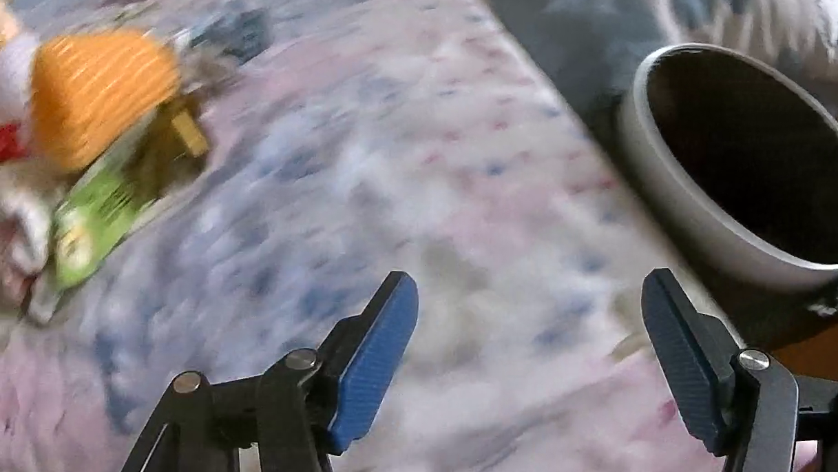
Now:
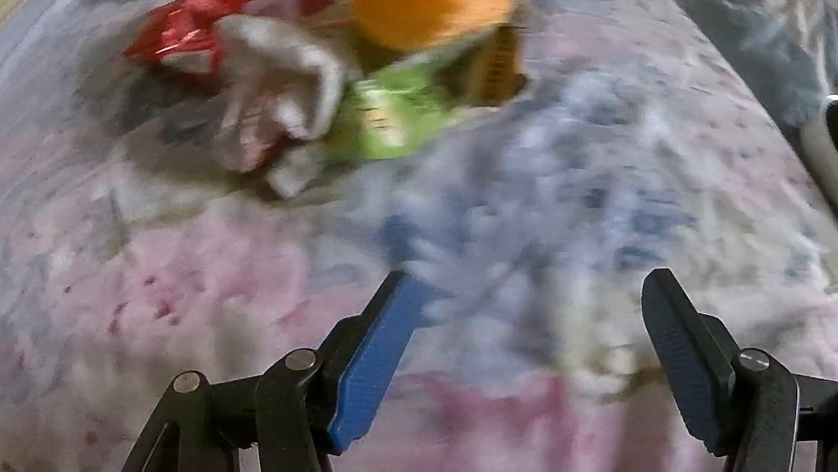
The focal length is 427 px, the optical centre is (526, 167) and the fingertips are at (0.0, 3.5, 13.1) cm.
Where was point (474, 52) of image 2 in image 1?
[149, 139]
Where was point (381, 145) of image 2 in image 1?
[70, 270]
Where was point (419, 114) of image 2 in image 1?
[106, 224]
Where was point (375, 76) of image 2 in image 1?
[69, 197]
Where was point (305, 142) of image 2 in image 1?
[36, 274]
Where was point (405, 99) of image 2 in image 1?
[96, 211]
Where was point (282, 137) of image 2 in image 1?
[22, 274]
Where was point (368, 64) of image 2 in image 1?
[65, 185]
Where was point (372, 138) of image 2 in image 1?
[63, 265]
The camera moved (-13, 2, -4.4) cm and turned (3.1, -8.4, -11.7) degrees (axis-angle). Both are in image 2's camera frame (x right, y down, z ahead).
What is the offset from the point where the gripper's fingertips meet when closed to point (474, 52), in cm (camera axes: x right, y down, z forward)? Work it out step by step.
Same point in image 1: (149, 139)
Lens distortion: too large to triangulate
Depth ≈ 21.6 cm
Right of the camera ≈ -2.7 cm
Down from the camera ≈ -6.0 cm
From the fingertips = (right, down, depth) - fingertips = (-2.7, -6.0, 21.6) - (0.0, 3.5, 13.1) = (-2.7, -9.5, 8.5) cm
Between the fingers? no
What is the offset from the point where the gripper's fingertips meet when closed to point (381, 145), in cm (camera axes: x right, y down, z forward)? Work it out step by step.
Same point in image 1: (70, 270)
Lens distortion: too large to triangulate
Depth ≈ 17.0 cm
Right of the camera ≈ -6.0 cm
Down from the camera ≈ -0.9 cm
From the fingertips = (right, down, depth) - fingertips = (-6.0, -0.9, 17.0) - (0.0, 3.5, 13.1) = (-6.0, -4.4, 3.9) cm
Between the fingers? no
